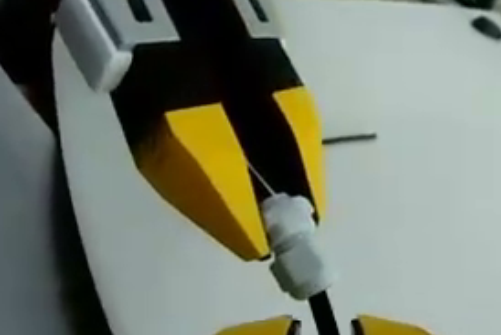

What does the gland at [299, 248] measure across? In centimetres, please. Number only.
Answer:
1.4
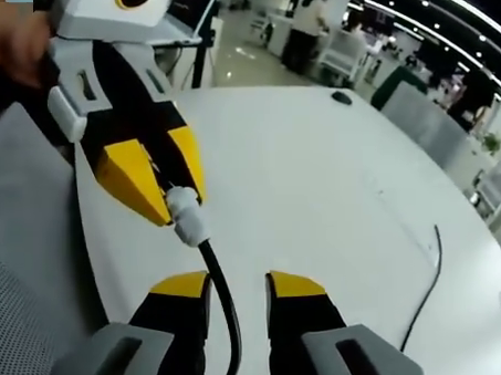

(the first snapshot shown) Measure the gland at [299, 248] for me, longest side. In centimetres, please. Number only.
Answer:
3.2
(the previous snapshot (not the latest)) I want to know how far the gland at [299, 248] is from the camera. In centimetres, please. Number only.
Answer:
11.0
